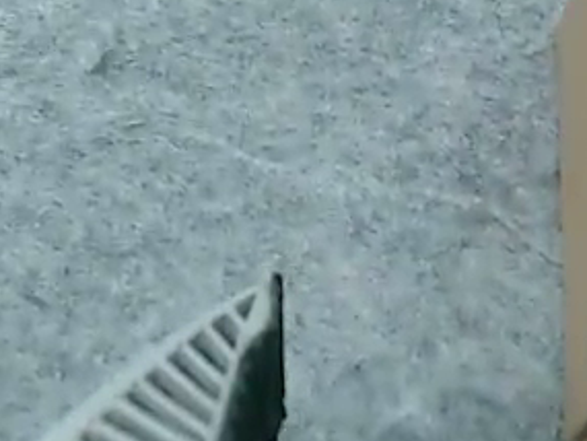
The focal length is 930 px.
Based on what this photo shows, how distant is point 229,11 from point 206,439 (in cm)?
25.8

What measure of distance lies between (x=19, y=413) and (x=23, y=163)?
79 mm

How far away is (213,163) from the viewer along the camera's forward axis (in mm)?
299

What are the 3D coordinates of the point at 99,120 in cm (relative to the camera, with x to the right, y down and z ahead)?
(-6.2, -3.2, 30.5)

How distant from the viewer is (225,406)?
10.5cm

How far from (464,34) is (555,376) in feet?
0.455

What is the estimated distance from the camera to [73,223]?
0.283 m

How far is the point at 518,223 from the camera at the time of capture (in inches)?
11.59

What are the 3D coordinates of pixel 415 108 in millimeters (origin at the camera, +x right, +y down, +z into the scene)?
(42, -39, 319)

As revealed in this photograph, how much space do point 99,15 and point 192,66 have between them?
0.040 metres

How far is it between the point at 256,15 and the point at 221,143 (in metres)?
0.062

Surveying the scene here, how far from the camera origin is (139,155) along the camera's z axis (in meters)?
0.298

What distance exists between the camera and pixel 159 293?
0.271 meters

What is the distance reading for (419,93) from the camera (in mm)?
323

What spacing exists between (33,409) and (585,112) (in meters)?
0.184

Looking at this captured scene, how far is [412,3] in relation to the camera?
35.0 centimetres

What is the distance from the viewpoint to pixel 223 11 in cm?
33.8

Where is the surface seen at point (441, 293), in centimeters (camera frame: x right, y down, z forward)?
(4.5, 2.2, 27.9)
